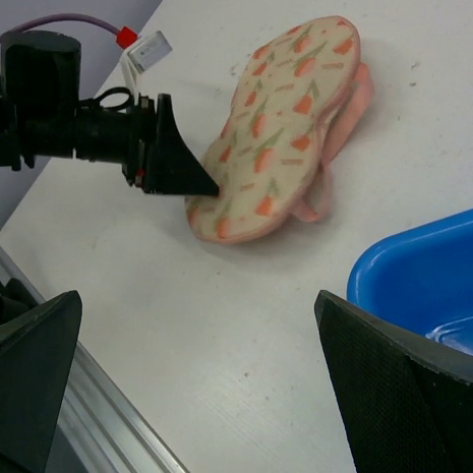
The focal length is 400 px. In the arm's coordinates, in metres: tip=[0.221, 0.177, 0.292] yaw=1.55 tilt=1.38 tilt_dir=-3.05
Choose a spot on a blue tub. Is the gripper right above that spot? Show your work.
Blue tub: at (440, 279)
Spot straight below the gripper: (355, 375)
Offset right in the image ≈ 0.086 m
Offset up in the image ≈ 0.053 m
Image right, in the arm's axes = (cos(yaw), sin(yaw)) = (cos(1.55), sin(1.55)) = (0.021, 1.000)
Image up, in the arm's axes = (-sin(yaw), cos(yaw)) = (-1.000, 0.021)
Move = offset right × image right + offset up × image up = 0.086 × (0.021, 1.000) + 0.053 × (-1.000, 0.021) = (-0.051, 0.087) m
New position = tip + move = (0.221, 0.177) + (-0.051, 0.087) = (0.170, 0.264) m
Distance to move = √((-0.051)² + 0.087²) = 0.101 m
Lined up (within 0.02 m)? 0.101 ≥ 0.02, so no
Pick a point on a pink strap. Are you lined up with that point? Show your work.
Pink strap: at (346, 121)
Spot straight below the gripper: (355, 375)
Offset right in the image ≈ 0.042 m, ignoring height (the point only appears left of the landing spot because of the viewpoint)
Offset up in the image ≈ 0.259 m
Image right, in the arm's axes = (cos(yaw), sin(yaw)) = (cos(1.55), sin(1.55)) = (0.021, 1.000)
Image up, in the arm's axes = (-sin(yaw), cos(yaw)) = (-1.000, 0.021)
Move = offset right × image right + offset up × image up = 0.042 × (0.021, 1.000) + 0.259 × (-1.000, 0.021) = (-0.258, 0.047) m
New position = tip + move = (0.221, 0.177) + (-0.258, 0.047) = (-0.037, 0.224) m
Distance to move = √((-0.258)² + 0.047²) = 0.262 m
Lined up (within 0.02 m)? 0.262 ≥ 0.02, so no
